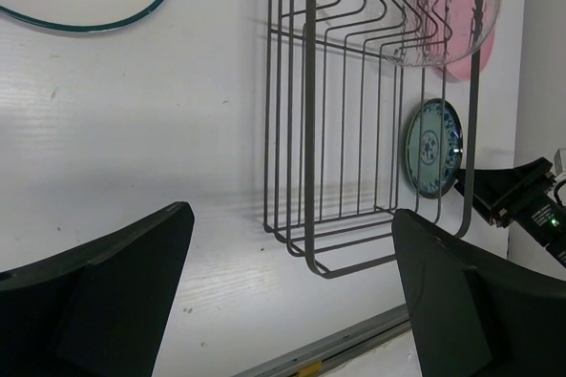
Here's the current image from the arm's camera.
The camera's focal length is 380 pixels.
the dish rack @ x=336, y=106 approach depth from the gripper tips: 26 centimeters
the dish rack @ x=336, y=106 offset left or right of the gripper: right 4 centimeters
